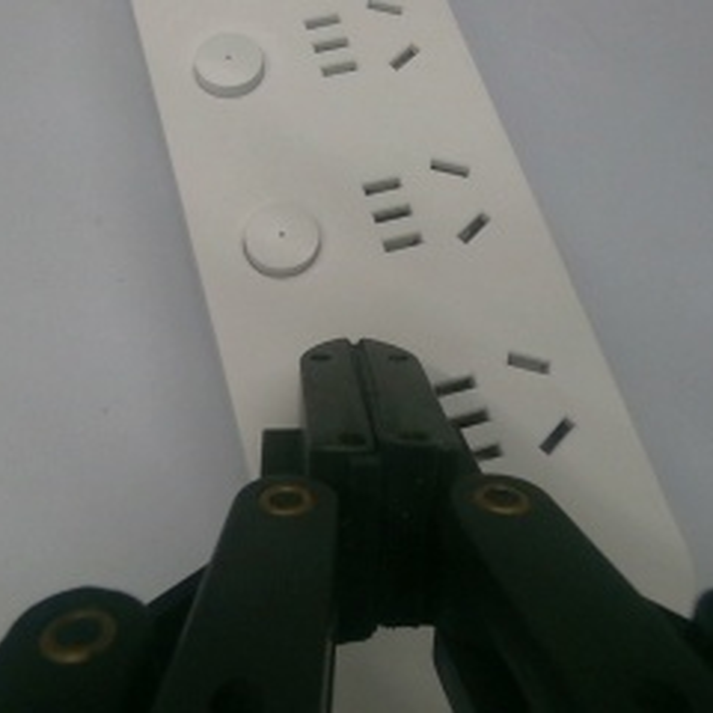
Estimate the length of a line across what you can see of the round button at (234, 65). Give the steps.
Physical span ≈ 1.4 cm
Edge pixels: (194, 65), (262, 65)
Apparent span = 262 - 194 = 68 px
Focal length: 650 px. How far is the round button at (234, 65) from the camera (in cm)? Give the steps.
Depth = focal length · physical span / apparent span = 650 · 1.4 / 68 = 13.4 cm
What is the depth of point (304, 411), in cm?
8.2
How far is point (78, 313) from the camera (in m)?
0.152
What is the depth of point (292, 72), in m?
0.133
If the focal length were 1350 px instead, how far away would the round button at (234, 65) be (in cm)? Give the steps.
Depth = focal length · physical span / apparent span = 1350 · 1.4 / 68 = 27.8 cm
